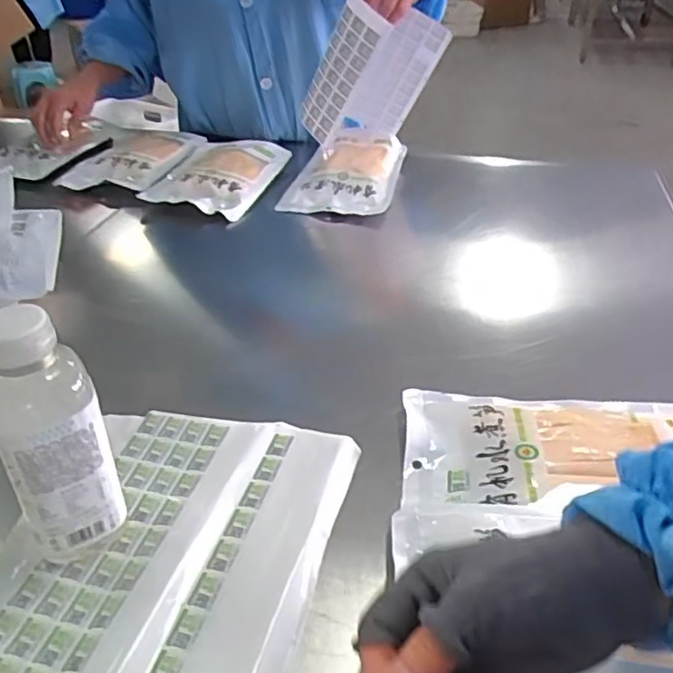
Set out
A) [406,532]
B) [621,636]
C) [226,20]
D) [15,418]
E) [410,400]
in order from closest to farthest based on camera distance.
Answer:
[621,636]
[15,418]
[406,532]
[410,400]
[226,20]

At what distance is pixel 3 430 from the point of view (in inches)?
14.80

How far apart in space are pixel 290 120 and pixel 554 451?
869mm

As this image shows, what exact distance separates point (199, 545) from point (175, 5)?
916mm

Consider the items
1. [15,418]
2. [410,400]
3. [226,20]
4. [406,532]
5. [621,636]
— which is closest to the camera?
[621,636]

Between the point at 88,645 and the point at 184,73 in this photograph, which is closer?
the point at 88,645

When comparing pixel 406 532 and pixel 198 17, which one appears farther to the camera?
pixel 198 17

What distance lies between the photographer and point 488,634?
262 millimetres

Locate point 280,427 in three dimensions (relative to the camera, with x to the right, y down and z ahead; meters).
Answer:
(-0.047, 0.078, 0.546)

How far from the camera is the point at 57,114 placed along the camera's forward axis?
3.476 ft

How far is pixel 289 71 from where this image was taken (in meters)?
1.106

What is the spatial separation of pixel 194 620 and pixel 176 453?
6.17 inches

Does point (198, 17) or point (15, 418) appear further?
point (198, 17)

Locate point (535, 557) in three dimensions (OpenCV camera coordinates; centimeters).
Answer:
(8.6, 9.6, 27.8)

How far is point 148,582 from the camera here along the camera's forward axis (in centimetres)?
42.7

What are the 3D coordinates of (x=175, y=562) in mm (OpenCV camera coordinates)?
(-110, 154, 438)

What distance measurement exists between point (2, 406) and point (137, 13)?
92.3cm

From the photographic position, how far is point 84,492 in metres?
0.418

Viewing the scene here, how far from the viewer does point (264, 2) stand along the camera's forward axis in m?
0.992

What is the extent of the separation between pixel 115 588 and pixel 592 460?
0.356 meters

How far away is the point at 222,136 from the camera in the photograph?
3.877ft

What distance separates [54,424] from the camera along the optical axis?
0.383 metres

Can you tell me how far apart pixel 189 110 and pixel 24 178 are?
320mm
